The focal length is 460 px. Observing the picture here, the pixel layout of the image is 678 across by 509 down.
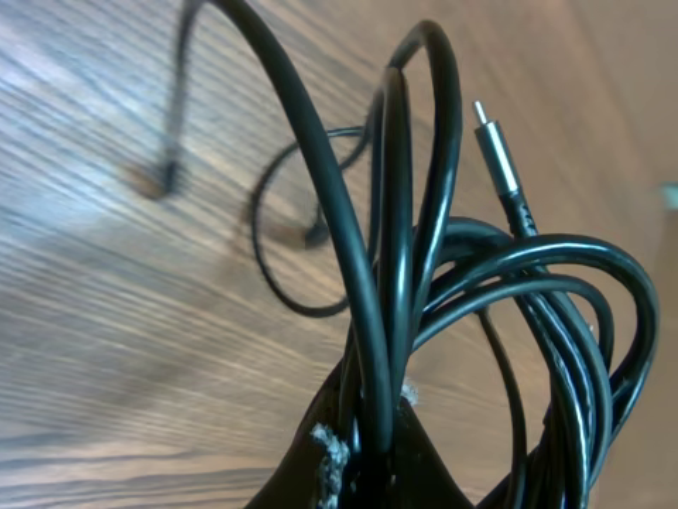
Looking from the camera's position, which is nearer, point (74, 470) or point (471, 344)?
point (74, 470)

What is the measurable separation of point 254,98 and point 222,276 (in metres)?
0.11

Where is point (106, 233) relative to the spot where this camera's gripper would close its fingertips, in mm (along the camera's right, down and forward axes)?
(-122, -44, 144)

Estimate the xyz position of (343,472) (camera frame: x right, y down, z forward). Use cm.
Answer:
(0.1, 3.8, 7.9)

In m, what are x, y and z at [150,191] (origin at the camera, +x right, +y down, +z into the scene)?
(-0.099, -0.033, 0.249)

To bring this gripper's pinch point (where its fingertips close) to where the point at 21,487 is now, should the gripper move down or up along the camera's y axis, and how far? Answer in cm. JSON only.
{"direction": "down", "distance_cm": 7.6}

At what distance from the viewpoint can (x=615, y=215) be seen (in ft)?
2.08

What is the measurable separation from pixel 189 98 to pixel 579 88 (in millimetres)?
477

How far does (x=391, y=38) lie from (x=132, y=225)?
228 millimetres

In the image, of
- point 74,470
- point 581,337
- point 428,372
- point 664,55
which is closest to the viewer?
point 581,337

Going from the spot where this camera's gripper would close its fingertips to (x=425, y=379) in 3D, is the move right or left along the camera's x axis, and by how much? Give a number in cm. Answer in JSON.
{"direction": "right", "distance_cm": 7.1}

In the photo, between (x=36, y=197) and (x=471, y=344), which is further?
(x=471, y=344)

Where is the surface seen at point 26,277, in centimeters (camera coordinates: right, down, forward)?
(-14.3, 1.1, 22.0)

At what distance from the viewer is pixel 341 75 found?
0.32 m

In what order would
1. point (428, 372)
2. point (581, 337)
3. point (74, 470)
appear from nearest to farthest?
1. point (581, 337)
2. point (74, 470)
3. point (428, 372)

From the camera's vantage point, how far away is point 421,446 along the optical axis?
6.9 cm

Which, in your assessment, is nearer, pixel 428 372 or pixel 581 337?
pixel 581 337

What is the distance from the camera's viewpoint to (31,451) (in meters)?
0.23

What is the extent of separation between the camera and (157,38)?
0.800ft

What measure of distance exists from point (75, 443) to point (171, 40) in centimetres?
21.2

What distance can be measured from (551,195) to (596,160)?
0.419ft

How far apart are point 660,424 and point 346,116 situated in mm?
710

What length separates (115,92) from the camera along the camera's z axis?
0.769ft

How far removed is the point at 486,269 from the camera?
10.8 cm

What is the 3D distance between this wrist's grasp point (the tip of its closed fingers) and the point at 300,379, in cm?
23.3

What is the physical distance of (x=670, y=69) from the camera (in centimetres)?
53.2

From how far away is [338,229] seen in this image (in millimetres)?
77
